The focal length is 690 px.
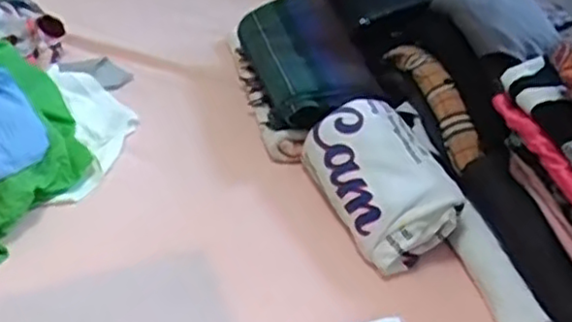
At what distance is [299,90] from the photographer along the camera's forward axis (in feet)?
3.382

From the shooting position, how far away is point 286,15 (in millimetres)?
1175

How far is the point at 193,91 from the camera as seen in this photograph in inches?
46.58

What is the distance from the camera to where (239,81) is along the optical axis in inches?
47.29

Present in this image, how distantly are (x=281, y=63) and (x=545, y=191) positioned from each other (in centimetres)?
44.5

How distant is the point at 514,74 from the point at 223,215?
1.407ft

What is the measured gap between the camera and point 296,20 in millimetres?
1169

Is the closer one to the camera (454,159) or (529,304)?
(529,304)

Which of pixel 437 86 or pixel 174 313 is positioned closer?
pixel 174 313

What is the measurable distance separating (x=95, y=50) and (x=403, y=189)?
68.6 cm

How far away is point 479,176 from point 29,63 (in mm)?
693

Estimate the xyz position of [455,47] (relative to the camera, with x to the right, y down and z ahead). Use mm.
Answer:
(244, -164, 1001)

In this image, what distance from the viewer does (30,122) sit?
0.926m

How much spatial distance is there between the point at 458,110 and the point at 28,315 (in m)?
0.628

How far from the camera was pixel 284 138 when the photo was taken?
3.392ft

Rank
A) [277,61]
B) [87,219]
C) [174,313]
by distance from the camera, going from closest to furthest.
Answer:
[174,313] < [87,219] < [277,61]

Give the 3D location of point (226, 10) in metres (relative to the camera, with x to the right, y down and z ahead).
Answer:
(-0.174, -0.441, 2.013)

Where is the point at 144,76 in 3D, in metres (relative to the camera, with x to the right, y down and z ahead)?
(-0.249, -0.150, 1.211)

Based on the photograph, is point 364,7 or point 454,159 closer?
point 454,159

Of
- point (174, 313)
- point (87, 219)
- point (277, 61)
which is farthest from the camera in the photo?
point (277, 61)

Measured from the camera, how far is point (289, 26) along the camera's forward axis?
3.801ft

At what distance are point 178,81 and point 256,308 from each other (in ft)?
1.690

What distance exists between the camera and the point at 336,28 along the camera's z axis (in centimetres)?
116.1
